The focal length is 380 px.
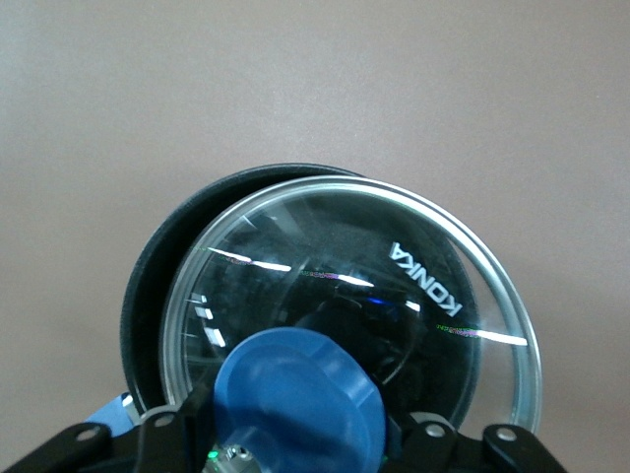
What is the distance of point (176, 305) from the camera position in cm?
18.7

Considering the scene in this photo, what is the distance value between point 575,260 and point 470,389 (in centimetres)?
14.1

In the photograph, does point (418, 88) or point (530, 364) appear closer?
point (530, 364)

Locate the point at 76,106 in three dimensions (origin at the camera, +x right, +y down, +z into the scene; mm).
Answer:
(-165, -91, 258)

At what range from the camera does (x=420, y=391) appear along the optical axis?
0.167m

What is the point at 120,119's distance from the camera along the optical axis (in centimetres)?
25.7

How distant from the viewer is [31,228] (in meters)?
0.267

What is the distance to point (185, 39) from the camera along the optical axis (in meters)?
0.250

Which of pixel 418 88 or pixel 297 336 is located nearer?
pixel 297 336

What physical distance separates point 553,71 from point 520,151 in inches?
2.08

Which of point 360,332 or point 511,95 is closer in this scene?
point 360,332

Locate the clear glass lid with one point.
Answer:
[394,297]

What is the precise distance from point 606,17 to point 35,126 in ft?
1.240

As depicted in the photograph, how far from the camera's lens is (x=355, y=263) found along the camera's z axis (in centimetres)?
16.9

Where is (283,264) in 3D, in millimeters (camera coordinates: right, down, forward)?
(-16, 11, 175)

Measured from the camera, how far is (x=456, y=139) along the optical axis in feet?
0.809

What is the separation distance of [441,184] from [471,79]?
0.227 feet

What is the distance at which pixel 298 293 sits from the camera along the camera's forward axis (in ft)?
0.563
